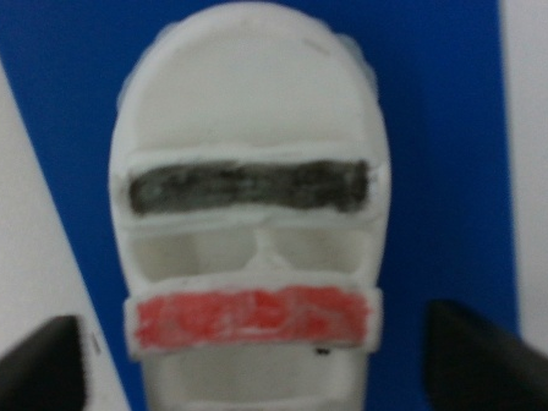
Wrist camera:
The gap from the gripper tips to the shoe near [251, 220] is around 39 millimeters.
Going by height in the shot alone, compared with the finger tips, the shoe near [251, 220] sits higher.
